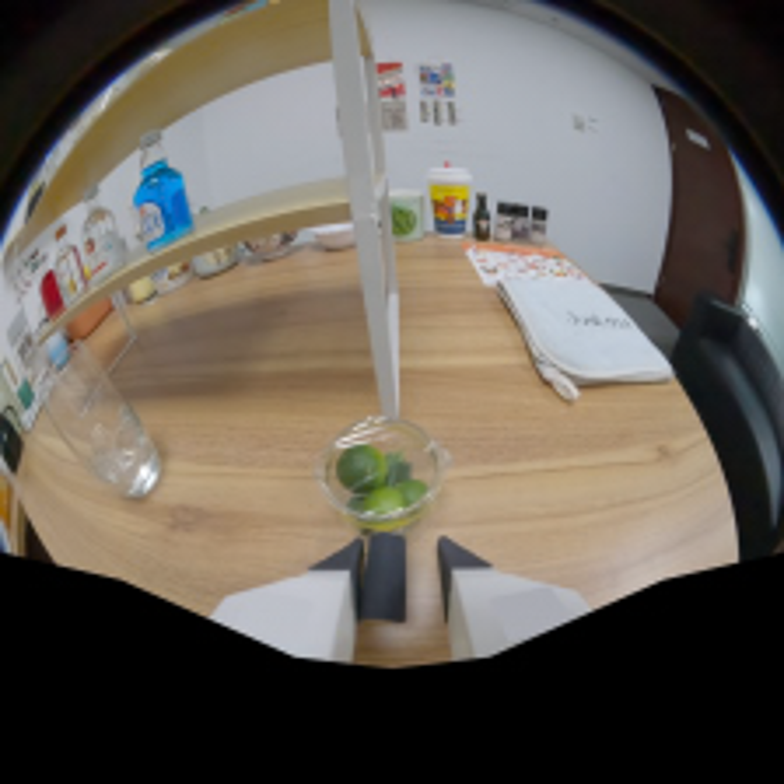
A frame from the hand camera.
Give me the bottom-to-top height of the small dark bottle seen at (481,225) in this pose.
approximately 9.0 centimetres
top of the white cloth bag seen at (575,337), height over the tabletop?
approximately 2.1 centimetres
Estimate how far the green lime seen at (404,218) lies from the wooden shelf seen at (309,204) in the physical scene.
approximately 43.5 centimetres
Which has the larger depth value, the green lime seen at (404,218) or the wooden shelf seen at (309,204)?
the green lime
